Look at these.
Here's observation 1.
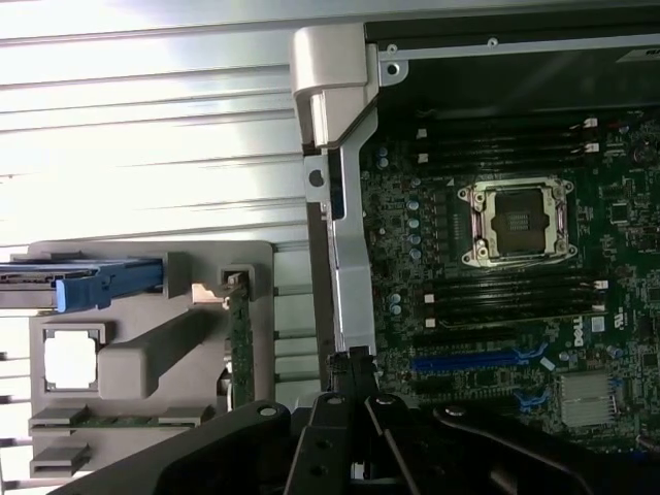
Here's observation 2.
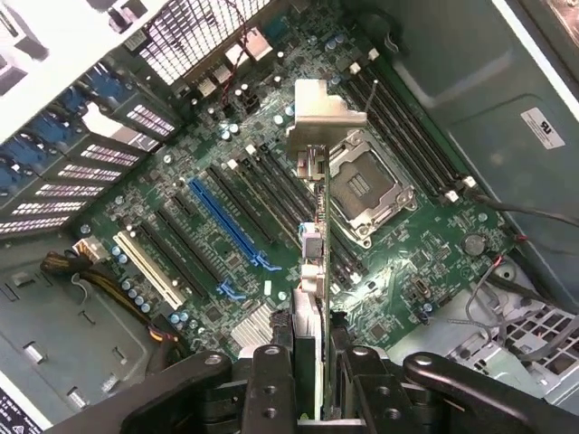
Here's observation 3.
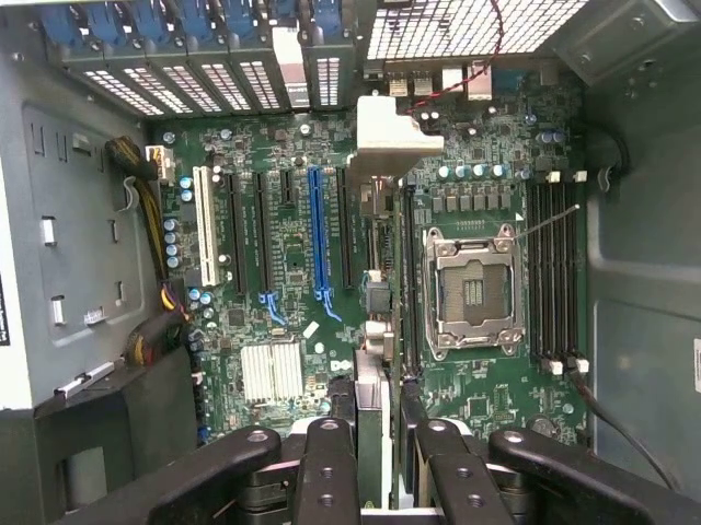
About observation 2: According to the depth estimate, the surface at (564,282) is 32.9 cm from the camera.
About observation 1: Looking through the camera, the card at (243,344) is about 31.4 cm away.
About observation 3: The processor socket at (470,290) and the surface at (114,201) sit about 25.4 cm from each other.
